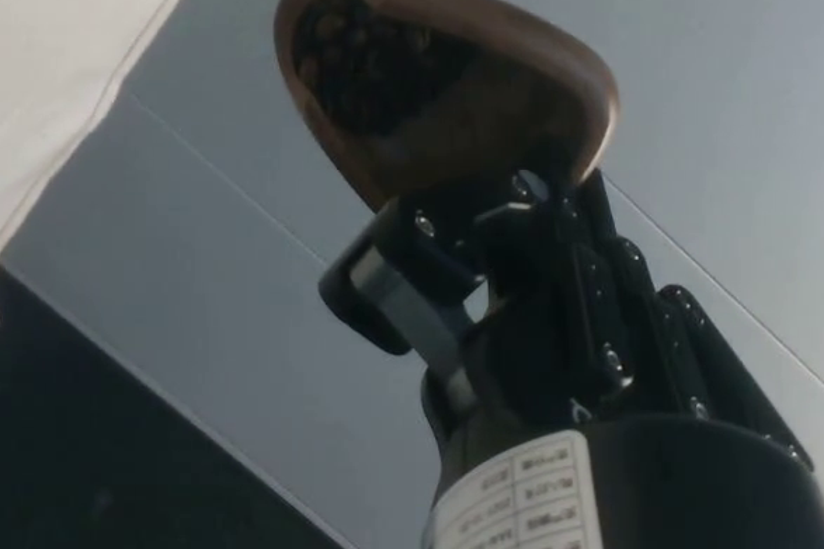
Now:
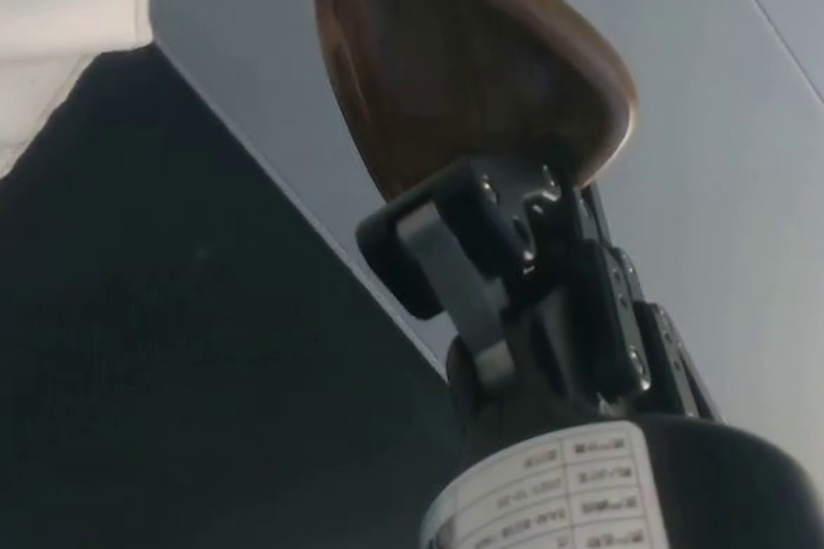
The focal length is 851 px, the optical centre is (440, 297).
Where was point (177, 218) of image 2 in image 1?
[74, 469]
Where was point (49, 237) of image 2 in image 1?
out of view
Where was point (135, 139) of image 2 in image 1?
[22, 396]
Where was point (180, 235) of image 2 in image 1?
[79, 486]
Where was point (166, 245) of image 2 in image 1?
[64, 499]
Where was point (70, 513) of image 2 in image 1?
out of view
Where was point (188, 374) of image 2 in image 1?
out of view
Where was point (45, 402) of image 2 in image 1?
out of view
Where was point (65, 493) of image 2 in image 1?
out of view
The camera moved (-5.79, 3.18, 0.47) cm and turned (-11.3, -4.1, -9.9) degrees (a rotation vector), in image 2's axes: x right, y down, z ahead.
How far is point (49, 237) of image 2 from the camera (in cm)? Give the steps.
In image 1: out of view, so can't triangulate
Depth by eye ≈ 123.4 cm
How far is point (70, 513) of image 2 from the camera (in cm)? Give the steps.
In image 1: out of view, so can't triangulate
Depth by eye ≈ 123.3 cm
